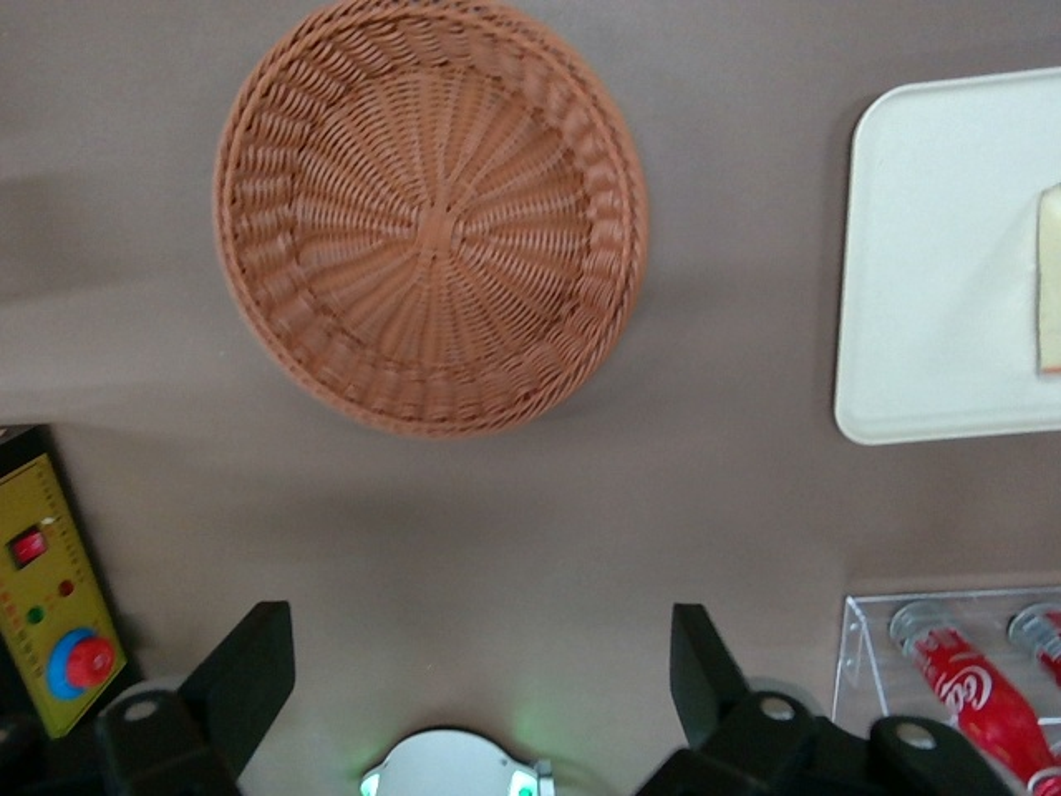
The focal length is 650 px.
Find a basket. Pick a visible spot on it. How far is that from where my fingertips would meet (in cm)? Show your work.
Where the fingertips would meet: pixel (487, 612), depth ≈ 16.3 cm
Basket: pixel (433, 214), depth ≈ 46.3 cm
Forward = object depth − fingertip depth = 46.3 − 16.3 = 30.0 cm
Right of the fingertips ≈ -6.1 cm
Down from the fingertips ≈ -19.1 cm
Total distance = √(forward² + right² + down²) = √(30.0² + (-6.1)² + (-19.1)²) = 36.1 cm
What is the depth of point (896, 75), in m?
0.434
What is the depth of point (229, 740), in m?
0.118
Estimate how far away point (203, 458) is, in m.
0.559
